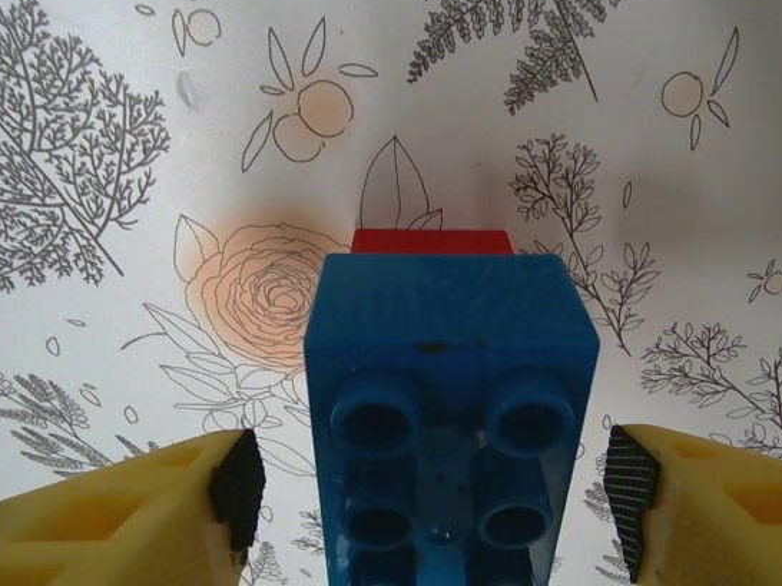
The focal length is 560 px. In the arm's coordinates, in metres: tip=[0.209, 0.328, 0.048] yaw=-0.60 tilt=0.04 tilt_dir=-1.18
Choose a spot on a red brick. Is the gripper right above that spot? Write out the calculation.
Red brick: pixel (433, 241)
Where the gripper would land: (435, 454)
Offset right in the picture ≈ 0.002 m
Offset up in the picture ≈ 0.023 m
Picture right, in the arm's axes = (cos(yaw), sin(yaw)) = (cos(-0.60), sin(-0.60)) = (0.825, -0.565)
Picture up, in the arm's axes = (-sin(yaw), cos(yaw)) = (0.565, 0.825)
Move = offset right × picture right + offset up × picture up = 0.002 × (0.825, -0.565) + 0.023 × (0.565, 0.825) = (0.015, 0.018) m
Goal = tip + move = (0.209, 0.328) + (0.015, 0.018) = (0.224, 0.346) m
Length of the move = √(0.015² + 0.018²) = 0.023 m
Lined up (within 0.02 m)? 0.023 ≥ 0.02, so no
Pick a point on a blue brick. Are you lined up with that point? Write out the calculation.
Blue brick: pixel (450, 400)
Where the gripper would land: (435, 454)
Offset right in the picture ≈ 0.003 m
Offset up in the picture ≈ 0.021 m
Picture right, in the arm's axes = (cos(yaw), sin(yaw)) = (cos(-0.60), sin(-0.60)) = (0.825, -0.565)
Picture up, in the arm's axes = (-sin(yaw), cos(yaw)) = (0.565, 0.825)
Move = offset right × picture right + offset up × picture up = 0.003 × (0.825, -0.565) + 0.021 × (0.565, 0.825) = (0.014, 0.016) m
Goal = tip + move = (0.209, 0.328) + (0.014, 0.016) = (0.223, 0.344) m
Length of the move = √(0.014² + 0.016²) = 0.021 m
Lined up (within 0.02 m)? 0.021 ≥ 0.02, so no
